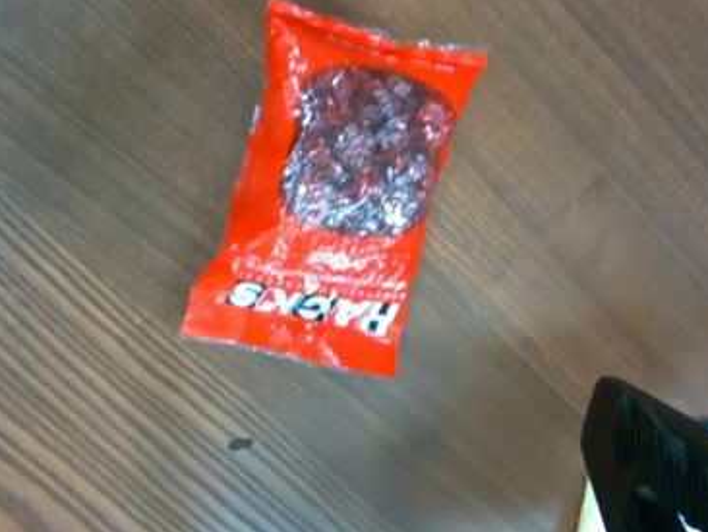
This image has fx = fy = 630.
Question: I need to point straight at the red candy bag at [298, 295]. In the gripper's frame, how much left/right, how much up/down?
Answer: 13 mm to the right, then 104 mm down

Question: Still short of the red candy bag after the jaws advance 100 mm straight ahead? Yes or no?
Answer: yes

